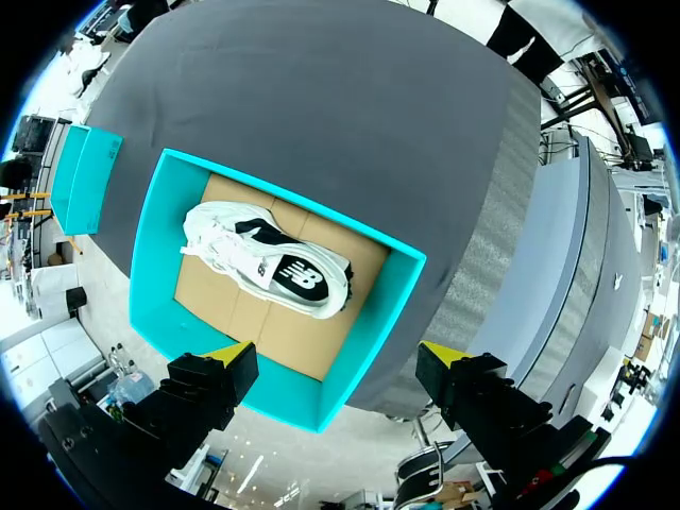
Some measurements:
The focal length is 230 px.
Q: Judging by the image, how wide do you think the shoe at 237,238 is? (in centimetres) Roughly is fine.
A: ~9 cm
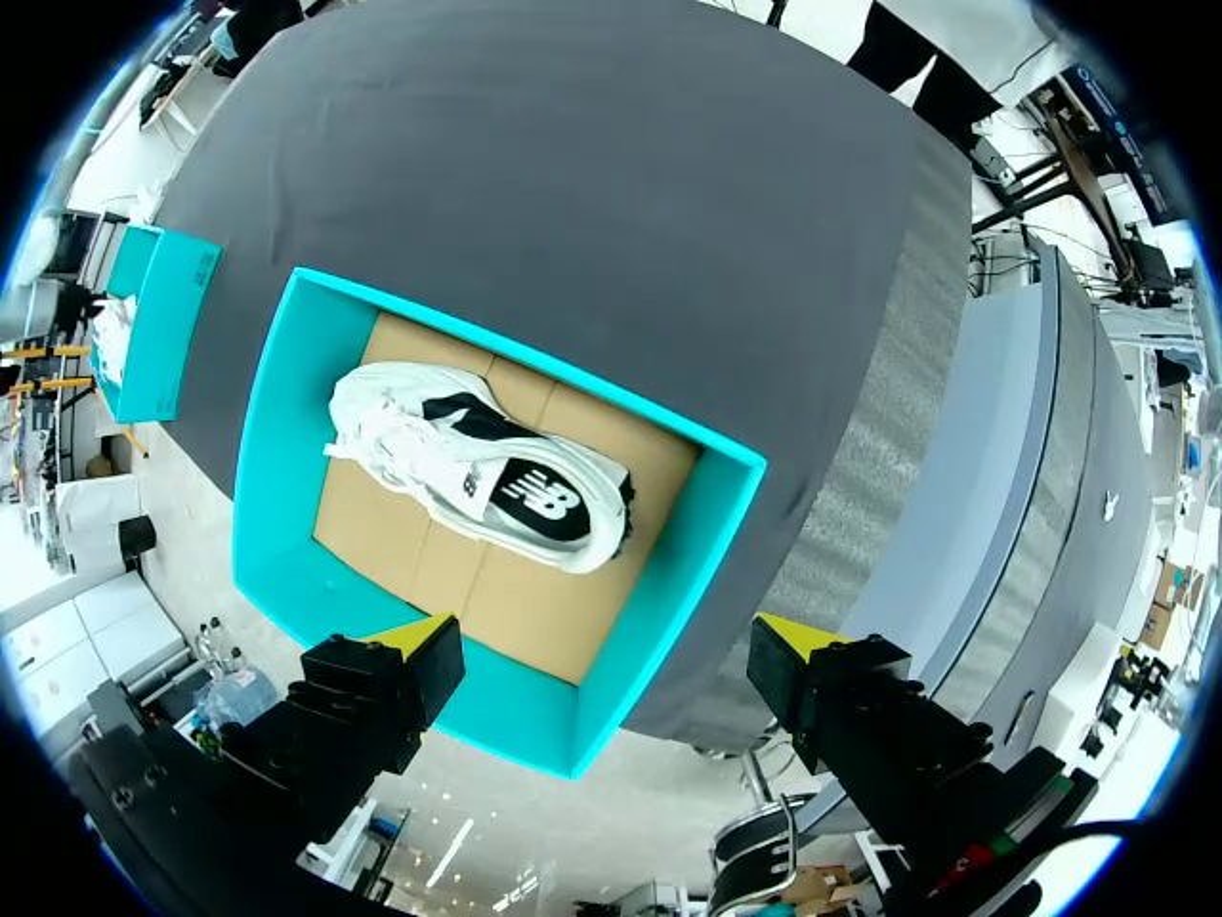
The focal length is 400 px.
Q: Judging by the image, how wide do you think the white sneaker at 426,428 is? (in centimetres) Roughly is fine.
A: ~9 cm
